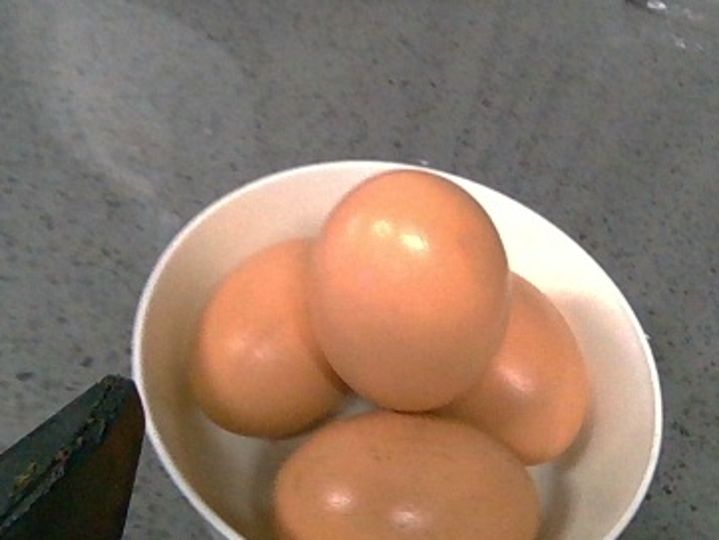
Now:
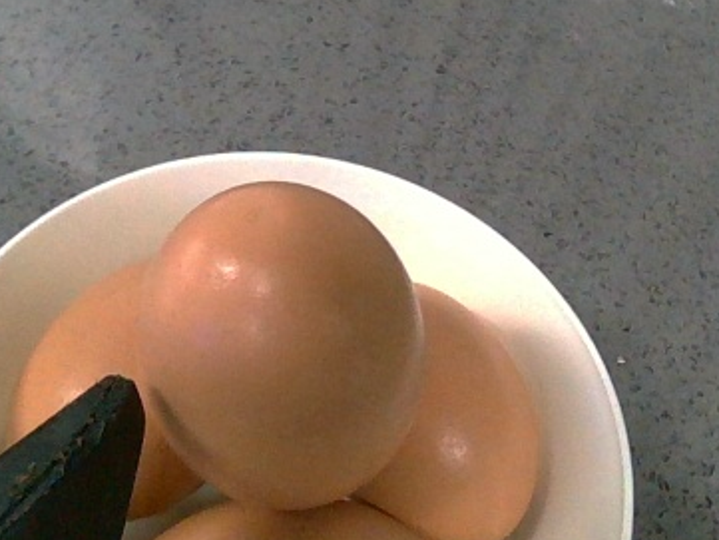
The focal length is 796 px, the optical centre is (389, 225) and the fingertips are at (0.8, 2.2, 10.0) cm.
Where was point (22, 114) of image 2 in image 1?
[150, 138]
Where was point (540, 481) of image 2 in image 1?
[589, 412]
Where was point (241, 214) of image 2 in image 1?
[390, 192]
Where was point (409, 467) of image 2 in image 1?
[494, 395]
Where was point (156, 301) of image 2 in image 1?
[328, 255]
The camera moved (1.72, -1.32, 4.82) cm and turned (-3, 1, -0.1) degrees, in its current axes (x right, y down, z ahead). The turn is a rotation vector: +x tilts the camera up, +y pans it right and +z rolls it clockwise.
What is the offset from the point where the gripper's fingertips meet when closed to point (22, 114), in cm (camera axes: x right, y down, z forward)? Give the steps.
Same point in image 1: (150, 138)
Lens distortion: small
Corrected for the turn = (150, 138) rotated by (3, -1, 0.1) degrees = (133, 95)
Disparity in x = 133 - 22 = 111 px
Pixels from centre = 133 - 389 = -256 px
Depth = (focal length * move right - pixels from centre * move ahead) / disparity = (796 * 1.72 - (-256) * 4.82) / 111 = (1369.12 - (-1233.92)) / 111 = 2603.04 / 111 = 23.5 cm
Right of the camera = (x - centre x) * depth / focal length = (22 - 389) * 23.5 / 796 = -10.8 cm
Down from the camera = (y - centre y) * depth / focal length = (114 - 225) * 23.5 / 796 = -3.3 cm
Offset = (right, down, depth) - fingertips = (-10.8, -3.3, 23.5) - (0.8, 2.2, 10.0) = (-11.6, -5.5, 13.5) cm
Would closing now pinch that exact spot? no
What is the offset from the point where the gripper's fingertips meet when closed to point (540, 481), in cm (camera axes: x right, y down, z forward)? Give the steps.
Same point in image 1: (589, 412)
Lens distortion: small
Corrected for the turn = (589, 412) rotated by (3, -1, 0.1) degrees = (572, 368)
Disparity in y = 368 - 481 = -113 px
Pixels from centre = 368 - 225 = 143 px
Depth = (focal length * move down - pixels from centre * move ahead) / disparity = (796 * (-1.32) - 143 * 4.82) / (-113) = (-1050.72 - 689.26) / (-113) = -1739.98 / (-113) = 15.4 cm
Right of the camera = (x - centre x) * depth / focal length = (540 - 389) * 15.4 / 796 = 2.9 cm
Down from the camera = (y - centre y) * depth / focal length = (481 - 225) * 15.4 / 796 = 5.0 cm
Offset = (right, down, depth) - fingertips = (2.9, 5.0, 15.4) - (0.8, 2.2, 10.0) = (2.1, 2.8, 5.4) cm
Would closing now pinch that exact spot? no
